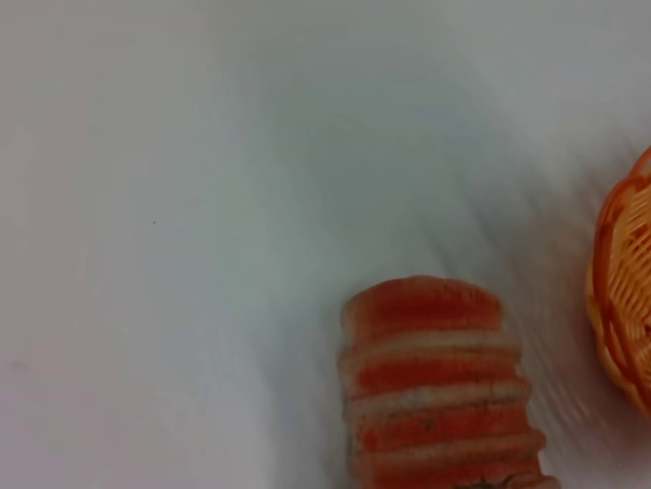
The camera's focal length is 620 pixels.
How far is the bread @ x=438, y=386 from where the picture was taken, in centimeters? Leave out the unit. 18.7
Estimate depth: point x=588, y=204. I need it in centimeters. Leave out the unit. 28.6
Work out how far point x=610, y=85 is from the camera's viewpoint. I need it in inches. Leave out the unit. 12.6
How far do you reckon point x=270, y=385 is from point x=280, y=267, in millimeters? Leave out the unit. 44
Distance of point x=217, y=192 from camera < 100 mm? no
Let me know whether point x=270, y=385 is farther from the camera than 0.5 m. no
